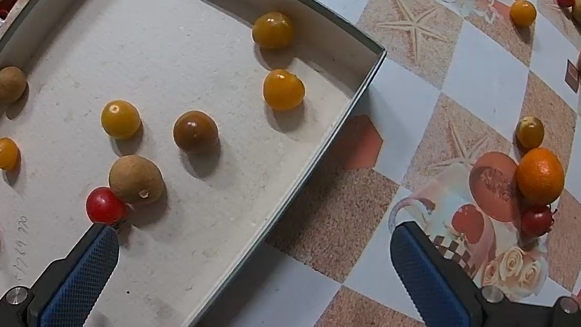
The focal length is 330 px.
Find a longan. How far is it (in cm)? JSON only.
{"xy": [136, 179], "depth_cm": 14.9}
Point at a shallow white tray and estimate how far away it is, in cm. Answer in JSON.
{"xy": [209, 248], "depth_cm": 16.3}
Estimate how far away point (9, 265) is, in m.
0.165
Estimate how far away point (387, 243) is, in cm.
16.2
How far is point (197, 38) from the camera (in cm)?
18.8
